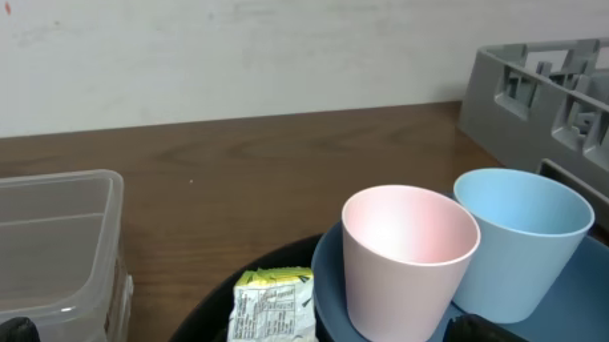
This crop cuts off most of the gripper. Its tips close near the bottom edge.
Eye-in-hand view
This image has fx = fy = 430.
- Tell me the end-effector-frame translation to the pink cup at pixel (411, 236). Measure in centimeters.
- Right by 11.0 cm, then down by 8.3 cm, then forward by 17.1 cm
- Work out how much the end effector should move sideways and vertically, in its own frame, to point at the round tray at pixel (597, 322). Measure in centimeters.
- Right by 22.1 cm, then down by 12.2 cm
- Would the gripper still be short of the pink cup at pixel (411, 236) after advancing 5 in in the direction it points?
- Yes
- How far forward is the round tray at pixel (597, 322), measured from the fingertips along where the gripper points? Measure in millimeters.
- 132 mm
